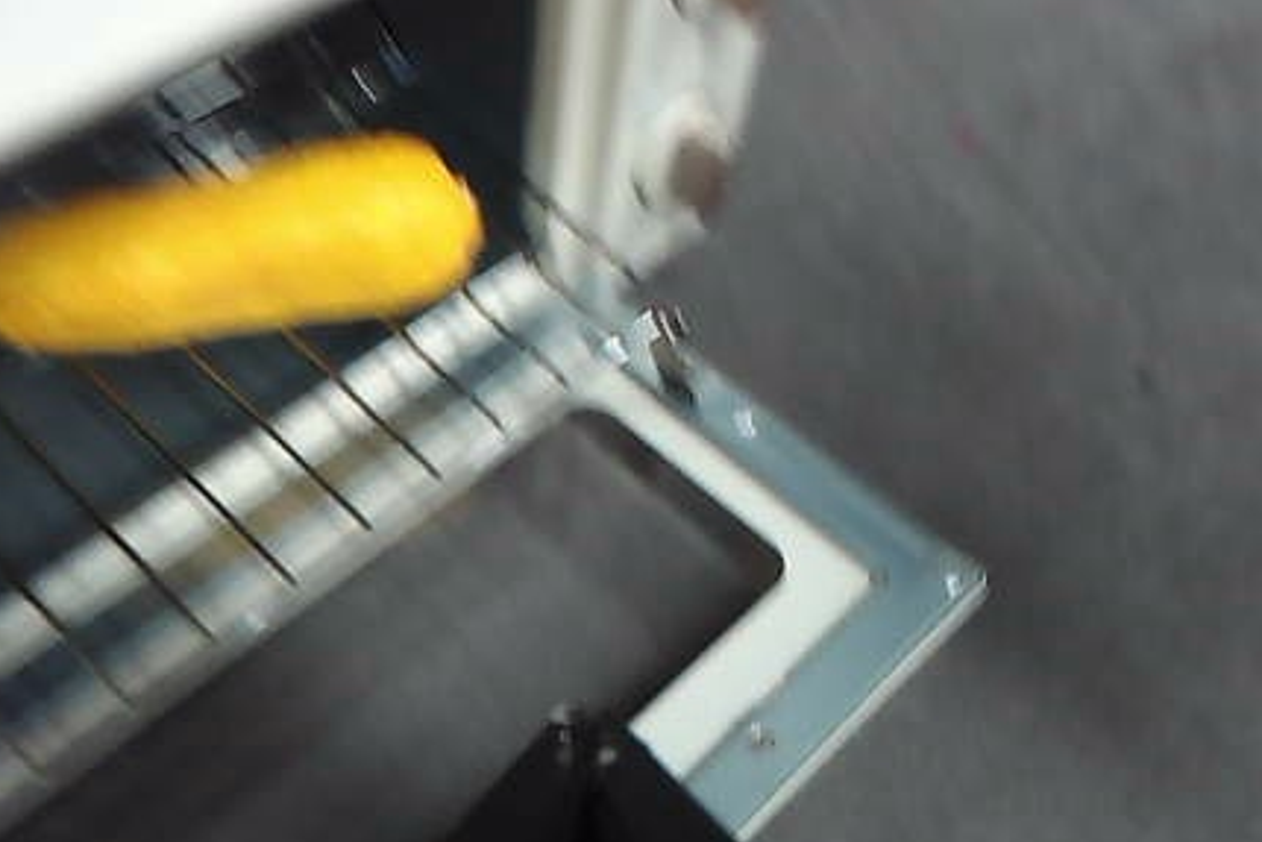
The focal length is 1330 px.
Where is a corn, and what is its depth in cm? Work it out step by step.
Position in the image: (344, 230)
Edges: (198, 186), (222, 333)
Span in the image = sqrt((222 - 198)**2 + (333 - 186)**2) = 149 px
True span ~ 3.7 cm
Depth = focal length * true span / span in the image = 1330 * 3.7 / 149 = 33.0 cm
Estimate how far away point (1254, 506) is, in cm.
44.8
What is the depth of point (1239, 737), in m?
0.40
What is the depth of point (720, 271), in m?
0.49
